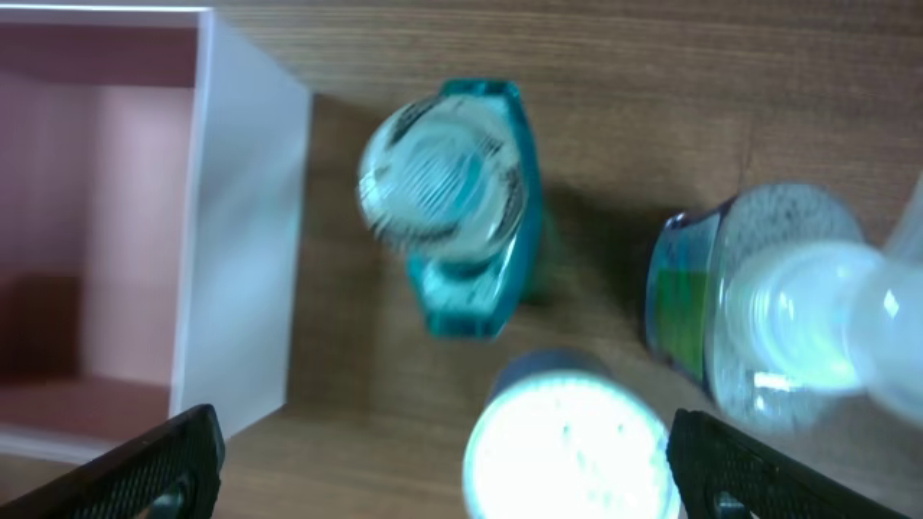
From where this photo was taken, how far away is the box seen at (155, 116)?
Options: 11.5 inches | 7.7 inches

11.5 inches

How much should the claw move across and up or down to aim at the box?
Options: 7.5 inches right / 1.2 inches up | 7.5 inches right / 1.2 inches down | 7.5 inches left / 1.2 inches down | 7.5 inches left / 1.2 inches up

7.5 inches left / 1.2 inches up

